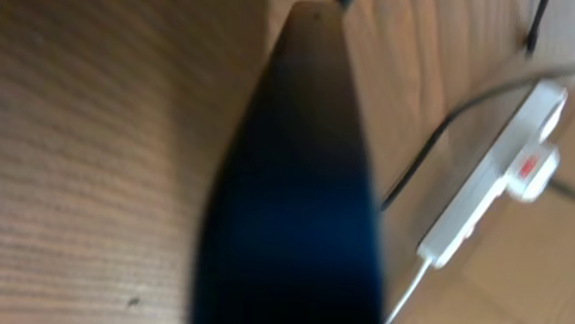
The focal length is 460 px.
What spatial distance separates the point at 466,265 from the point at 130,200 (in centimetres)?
79.6

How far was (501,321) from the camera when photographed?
29.81 inches

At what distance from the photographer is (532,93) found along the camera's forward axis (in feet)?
1.412

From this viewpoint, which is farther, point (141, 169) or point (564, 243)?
point (564, 243)

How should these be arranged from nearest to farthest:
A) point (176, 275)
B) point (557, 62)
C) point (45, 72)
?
point (45, 72) → point (176, 275) → point (557, 62)

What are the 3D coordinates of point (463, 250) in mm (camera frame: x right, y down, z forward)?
(283, 141, 710)

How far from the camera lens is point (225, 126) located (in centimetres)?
14.5

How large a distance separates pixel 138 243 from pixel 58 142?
4.9 centimetres

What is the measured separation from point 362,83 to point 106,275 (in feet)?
0.394

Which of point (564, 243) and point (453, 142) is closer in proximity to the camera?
point (453, 142)

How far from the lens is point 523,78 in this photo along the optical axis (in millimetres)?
391

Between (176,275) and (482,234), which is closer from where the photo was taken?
(176,275)

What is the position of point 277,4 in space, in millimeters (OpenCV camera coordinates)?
(-2, -44, 132)

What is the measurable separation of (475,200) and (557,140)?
50.6 cm

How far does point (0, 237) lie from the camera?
108 mm

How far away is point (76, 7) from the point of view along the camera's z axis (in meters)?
0.094

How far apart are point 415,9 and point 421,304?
69.9 cm

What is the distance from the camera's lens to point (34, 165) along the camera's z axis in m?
0.105

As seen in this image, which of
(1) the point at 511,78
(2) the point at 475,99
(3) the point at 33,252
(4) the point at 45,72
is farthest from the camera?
(1) the point at 511,78

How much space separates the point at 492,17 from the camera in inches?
10.15

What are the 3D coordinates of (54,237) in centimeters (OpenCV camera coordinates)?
(-6.0, 1.9, 12.0)

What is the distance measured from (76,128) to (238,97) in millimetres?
49

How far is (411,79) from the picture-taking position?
0.224 m
